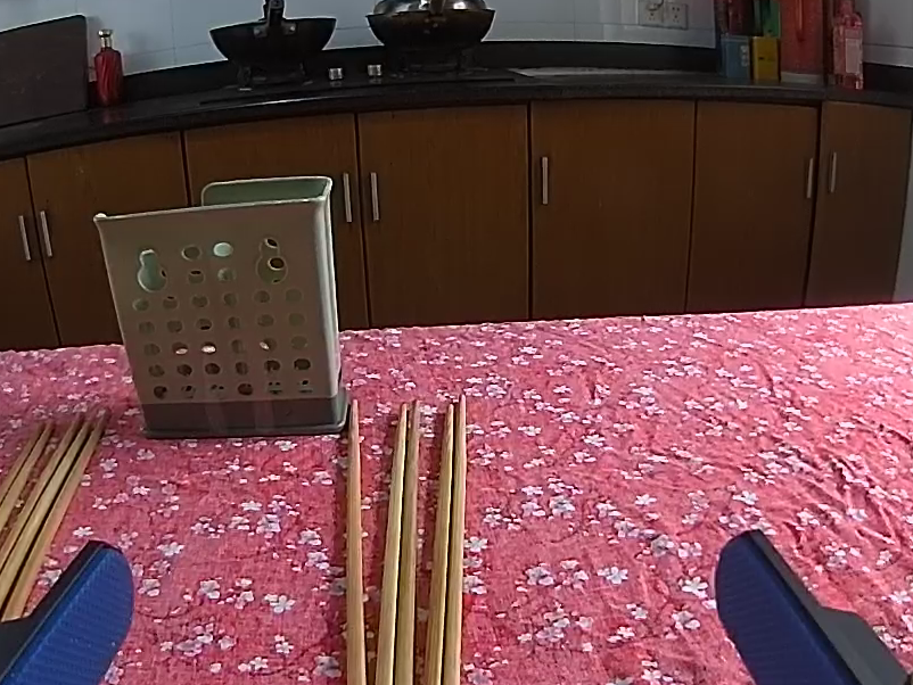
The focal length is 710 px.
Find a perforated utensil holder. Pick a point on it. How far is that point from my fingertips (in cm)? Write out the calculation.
Where the fingertips would meet: pixel (430, 536), depth: about 12.9 cm
Perforated utensil holder: pixel (221, 294), depth: about 37.4 cm
Ahead = object depth - fingertip depth = 37.4 - 12.9 = 24.5 cm
Right of the fingertips: about -11.3 cm
Down from the fingertips: about -6.3 cm
Straight-line distance = sqrt(ahead^2 + right^2 + down^2) = sqrt(24.5^2 + (-11.3)^2 + (-6.3)^2) = 27.7 cm
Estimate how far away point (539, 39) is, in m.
1.91
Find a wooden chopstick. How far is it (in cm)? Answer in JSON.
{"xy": [354, 463], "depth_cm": 37.4}
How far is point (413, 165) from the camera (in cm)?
147.0
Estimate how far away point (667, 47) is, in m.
1.95
